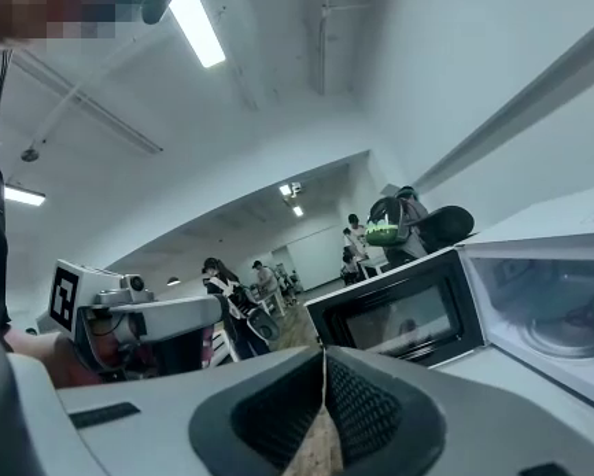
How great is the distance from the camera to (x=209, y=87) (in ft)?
7.190

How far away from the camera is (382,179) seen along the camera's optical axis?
8.204 feet

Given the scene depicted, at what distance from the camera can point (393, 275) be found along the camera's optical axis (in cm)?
39.0

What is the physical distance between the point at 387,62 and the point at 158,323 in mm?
2460

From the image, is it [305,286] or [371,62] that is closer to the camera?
[371,62]

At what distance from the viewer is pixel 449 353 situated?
345mm

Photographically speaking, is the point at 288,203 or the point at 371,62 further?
the point at 288,203

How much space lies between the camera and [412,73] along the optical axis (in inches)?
52.62

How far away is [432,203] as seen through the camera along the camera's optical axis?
6.800 ft

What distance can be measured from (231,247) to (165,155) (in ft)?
8.722

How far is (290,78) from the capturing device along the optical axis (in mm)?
2433

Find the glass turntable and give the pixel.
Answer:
(568, 329)

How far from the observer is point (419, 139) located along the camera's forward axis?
1694 mm

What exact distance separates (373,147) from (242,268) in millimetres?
3871

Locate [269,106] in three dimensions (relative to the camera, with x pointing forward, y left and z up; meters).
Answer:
(2.692, 0.426, 1.852)

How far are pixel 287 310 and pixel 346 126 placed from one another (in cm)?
389.4

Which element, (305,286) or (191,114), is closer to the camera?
(191,114)

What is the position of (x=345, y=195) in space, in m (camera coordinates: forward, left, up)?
(4.594, -1.079, 0.983)
